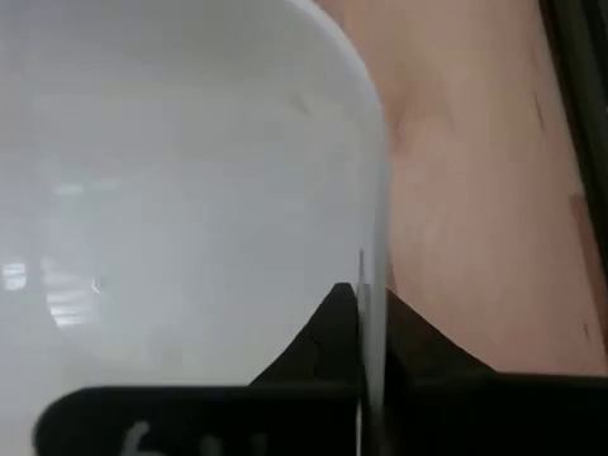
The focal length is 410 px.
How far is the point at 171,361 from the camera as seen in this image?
18.1 cm

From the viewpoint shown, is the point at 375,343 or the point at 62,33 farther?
the point at 62,33

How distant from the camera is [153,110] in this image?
0.190 m

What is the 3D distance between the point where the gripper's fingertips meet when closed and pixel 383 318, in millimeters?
28

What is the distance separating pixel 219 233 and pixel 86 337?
7.8cm

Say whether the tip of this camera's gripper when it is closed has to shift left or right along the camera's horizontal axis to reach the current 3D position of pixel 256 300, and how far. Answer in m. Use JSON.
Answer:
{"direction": "left", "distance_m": 0.031}

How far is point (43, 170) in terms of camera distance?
19.2cm

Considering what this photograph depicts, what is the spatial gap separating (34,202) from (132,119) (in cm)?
6.0

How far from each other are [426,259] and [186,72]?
139 mm

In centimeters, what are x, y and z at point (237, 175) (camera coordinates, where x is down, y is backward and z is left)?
(-2.3, -18.5, 3.0)

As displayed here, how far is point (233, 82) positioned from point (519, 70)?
0.135 meters

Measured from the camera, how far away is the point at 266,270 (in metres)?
0.177

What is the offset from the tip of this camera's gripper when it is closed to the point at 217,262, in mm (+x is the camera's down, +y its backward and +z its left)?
(-4, -74, 49)

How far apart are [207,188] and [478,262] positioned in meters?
0.128

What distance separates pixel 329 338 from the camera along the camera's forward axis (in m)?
0.072

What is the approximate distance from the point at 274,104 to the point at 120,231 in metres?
0.091

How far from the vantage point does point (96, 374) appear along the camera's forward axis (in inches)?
7.21

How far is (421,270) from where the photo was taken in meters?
0.190

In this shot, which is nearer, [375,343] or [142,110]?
[375,343]

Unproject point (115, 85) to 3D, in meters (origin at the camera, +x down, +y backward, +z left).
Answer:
(-0.066, -0.189, 0.087)

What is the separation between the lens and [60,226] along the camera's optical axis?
0.192 m

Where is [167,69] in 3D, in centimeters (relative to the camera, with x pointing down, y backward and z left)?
(-7.2, -18.6, 6.2)

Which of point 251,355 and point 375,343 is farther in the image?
point 251,355

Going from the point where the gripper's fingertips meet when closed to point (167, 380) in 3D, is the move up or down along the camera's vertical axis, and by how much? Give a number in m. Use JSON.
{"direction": "down", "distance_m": 0.048}

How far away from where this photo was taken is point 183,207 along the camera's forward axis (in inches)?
7.39
